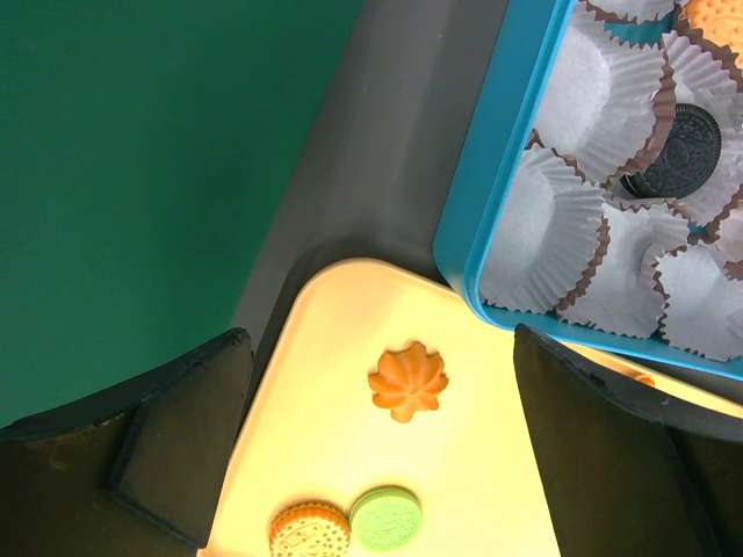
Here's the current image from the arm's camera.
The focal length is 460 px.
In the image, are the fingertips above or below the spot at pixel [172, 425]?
above
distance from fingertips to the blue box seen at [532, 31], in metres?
0.125
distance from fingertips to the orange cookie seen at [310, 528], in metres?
0.174
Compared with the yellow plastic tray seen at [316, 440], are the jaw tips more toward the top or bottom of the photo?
top
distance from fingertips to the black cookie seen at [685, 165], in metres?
0.174
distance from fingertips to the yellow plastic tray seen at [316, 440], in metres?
0.131
